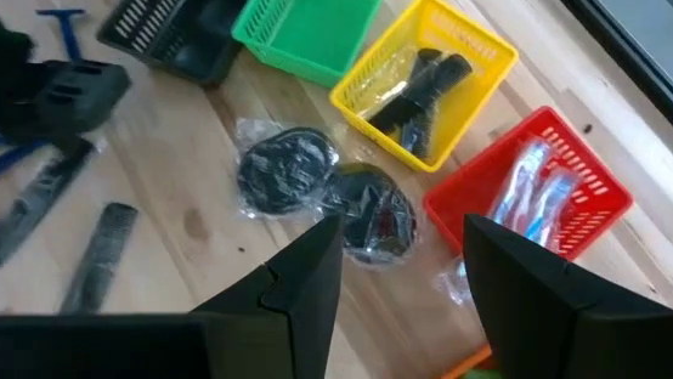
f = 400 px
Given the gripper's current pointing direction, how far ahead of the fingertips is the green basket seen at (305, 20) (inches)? 14.2in.
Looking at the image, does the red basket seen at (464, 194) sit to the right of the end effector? Yes.
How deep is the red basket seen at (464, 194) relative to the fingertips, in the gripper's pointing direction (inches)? 9.7in.
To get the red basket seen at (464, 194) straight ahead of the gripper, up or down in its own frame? Down.
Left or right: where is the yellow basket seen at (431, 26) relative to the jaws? Right.
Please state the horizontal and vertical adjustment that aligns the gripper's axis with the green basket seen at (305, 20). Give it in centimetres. 8.2cm to the left, 4.9cm up.
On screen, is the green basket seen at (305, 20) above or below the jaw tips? Above.
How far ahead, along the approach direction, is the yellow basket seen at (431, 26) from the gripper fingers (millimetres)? 330mm.
